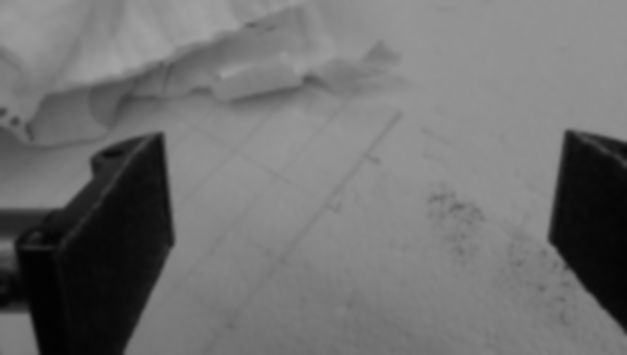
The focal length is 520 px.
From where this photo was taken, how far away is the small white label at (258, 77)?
approximately 197 mm
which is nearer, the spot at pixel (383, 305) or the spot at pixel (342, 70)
the spot at pixel (383, 305)
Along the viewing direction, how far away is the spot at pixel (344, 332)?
approximately 147 mm
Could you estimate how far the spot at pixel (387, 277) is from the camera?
approximately 155 mm
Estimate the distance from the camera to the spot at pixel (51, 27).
approximately 166 mm
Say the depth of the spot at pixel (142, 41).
approximately 187 mm
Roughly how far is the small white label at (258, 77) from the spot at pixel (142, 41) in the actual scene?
approximately 44 mm
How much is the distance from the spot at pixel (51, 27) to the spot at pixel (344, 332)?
approximately 133 mm
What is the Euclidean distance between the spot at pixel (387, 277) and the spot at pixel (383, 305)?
approximately 9 mm
